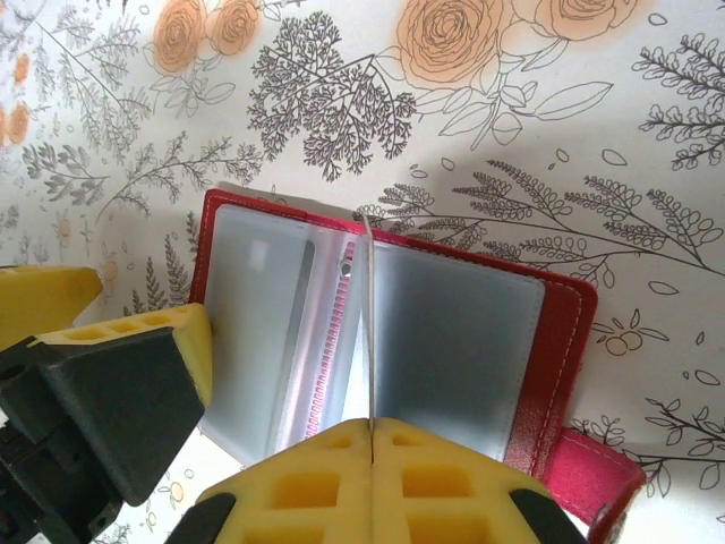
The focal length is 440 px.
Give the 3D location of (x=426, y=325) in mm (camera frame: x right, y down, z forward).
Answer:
(19, 17, 140)

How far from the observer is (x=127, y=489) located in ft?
0.458

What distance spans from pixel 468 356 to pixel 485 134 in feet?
0.226

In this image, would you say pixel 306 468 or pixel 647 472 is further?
pixel 647 472

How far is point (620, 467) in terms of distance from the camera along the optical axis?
0.374ft

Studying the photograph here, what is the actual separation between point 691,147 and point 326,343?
123 millimetres

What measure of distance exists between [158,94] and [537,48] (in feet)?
0.611

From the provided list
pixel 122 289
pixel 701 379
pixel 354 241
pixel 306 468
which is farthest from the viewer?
pixel 122 289

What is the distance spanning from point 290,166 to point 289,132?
0.56 inches

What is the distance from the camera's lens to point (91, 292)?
236mm

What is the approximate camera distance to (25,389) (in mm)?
116

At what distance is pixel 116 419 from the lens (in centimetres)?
13.3

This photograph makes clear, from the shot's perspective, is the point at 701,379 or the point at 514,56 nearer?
the point at 701,379

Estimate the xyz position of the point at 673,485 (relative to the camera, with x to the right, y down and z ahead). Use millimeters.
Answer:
(78, 54, 110)

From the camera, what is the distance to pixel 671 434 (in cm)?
11.1

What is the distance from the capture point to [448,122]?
14.4 centimetres

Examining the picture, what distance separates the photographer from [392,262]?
0.148 m
